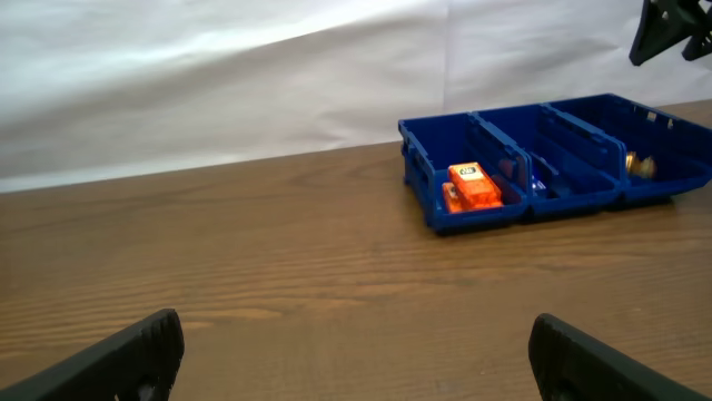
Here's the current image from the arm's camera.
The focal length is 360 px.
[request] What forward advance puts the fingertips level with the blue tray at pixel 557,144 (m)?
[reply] approximately 0.376 m
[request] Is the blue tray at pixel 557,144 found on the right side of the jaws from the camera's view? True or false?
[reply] true
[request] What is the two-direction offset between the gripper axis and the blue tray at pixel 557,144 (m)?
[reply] 0.237 m right, 0.062 m down
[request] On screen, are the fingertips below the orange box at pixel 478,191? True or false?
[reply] true
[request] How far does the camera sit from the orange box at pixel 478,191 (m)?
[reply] approximately 0.383 m
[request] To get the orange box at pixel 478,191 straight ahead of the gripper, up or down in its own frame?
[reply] down
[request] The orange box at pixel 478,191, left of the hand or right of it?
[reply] right
